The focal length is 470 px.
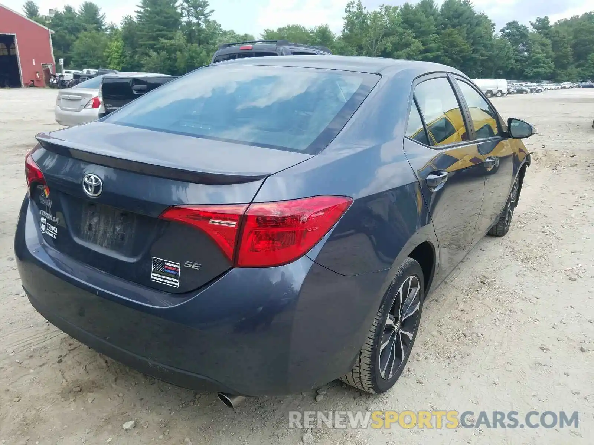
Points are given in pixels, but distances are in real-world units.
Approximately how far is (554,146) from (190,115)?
10933mm

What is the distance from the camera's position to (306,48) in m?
9.65

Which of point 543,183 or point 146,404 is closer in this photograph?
point 146,404

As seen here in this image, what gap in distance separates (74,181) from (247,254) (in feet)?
2.73

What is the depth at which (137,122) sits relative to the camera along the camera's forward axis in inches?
96.7

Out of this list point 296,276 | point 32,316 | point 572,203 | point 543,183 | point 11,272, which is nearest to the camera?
point 296,276

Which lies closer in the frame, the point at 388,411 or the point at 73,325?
the point at 73,325

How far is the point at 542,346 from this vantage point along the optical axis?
3051 millimetres

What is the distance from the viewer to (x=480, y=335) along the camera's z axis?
10.3ft

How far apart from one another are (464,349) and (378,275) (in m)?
1.32

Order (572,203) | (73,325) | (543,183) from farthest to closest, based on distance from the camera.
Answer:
(543,183) > (572,203) > (73,325)

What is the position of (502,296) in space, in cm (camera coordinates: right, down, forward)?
(162, 58, 373)

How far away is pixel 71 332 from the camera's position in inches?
82.4

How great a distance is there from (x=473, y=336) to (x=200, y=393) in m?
1.80

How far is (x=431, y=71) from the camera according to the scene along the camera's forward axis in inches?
117

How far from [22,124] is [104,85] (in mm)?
7277

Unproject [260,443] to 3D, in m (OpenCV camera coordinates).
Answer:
(-0.17, 1.01, 2.16)

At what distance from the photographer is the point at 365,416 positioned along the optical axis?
7.80 ft

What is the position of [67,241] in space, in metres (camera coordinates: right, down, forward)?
(-1.00, 0.08, 2.06)

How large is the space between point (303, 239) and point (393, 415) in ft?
4.07

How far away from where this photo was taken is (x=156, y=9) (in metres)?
57.8

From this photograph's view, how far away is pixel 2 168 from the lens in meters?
7.10
